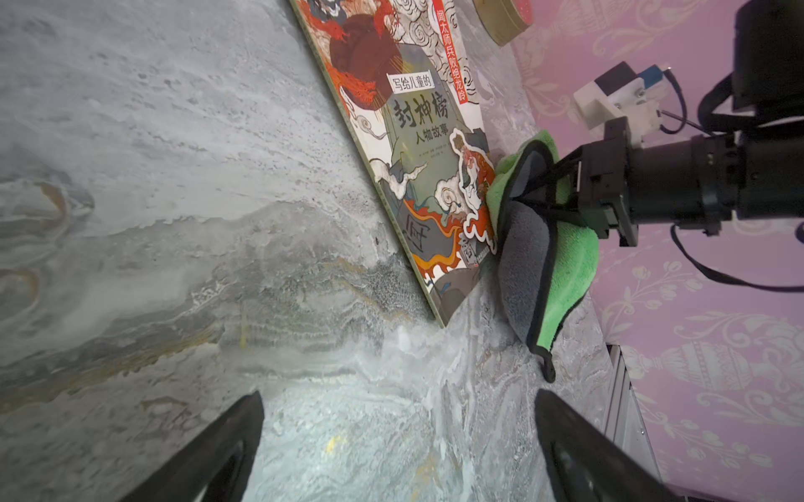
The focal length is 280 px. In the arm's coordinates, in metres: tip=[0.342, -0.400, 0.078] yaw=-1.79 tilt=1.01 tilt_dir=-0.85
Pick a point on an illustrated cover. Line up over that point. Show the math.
Illustrated cover: pixel (389, 51)
Going straight down, the gripper lands at: (312, 384)
Gap right in the picture ≈ 0.042 m
Gap up in the picture ≈ 0.226 m
Picture right, in the arm's axes = (cos(yaw), sin(yaw)) = (cos(-1.79), sin(-1.79)) = (-0.217, -0.976)
Picture up, in the arm's axes = (-sin(yaw), cos(yaw)) = (0.976, -0.217)
Move = gap right × picture right + gap up × picture up = 0.042 × (-0.217, -0.976) + 0.226 × (0.976, -0.217) = (0.211, -0.090) m
Target = tip + move = (0.342, -0.400) + (0.211, -0.090) = (0.553, -0.490) m
Distance to move = √(0.211² + (-0.090)²) = 0.229 m
Lined up before the move (within 0.02 m)? 0.229 ≥ 0.02, so no
